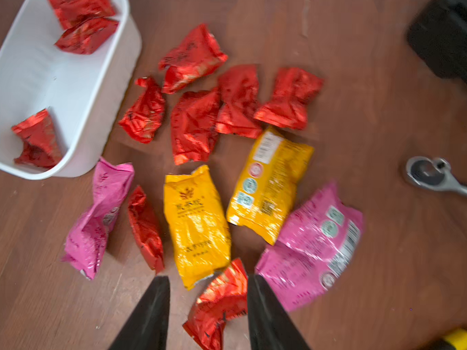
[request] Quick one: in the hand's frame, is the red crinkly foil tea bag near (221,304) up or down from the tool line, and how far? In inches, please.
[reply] The gripper should go 5in down.
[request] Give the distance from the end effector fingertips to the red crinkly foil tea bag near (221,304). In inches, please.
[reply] approx 6in
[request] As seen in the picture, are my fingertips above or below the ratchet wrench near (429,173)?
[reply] In the picture, the fingertips are below the ratchet wrench near (429,173).
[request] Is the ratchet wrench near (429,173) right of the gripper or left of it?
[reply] Going by the photo, right.
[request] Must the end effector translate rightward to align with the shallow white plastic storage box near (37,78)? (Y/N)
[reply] N.
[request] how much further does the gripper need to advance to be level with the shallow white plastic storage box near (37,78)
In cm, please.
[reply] 29cm in the pointing direction.
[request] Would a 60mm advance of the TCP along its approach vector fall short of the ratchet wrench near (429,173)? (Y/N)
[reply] Y.
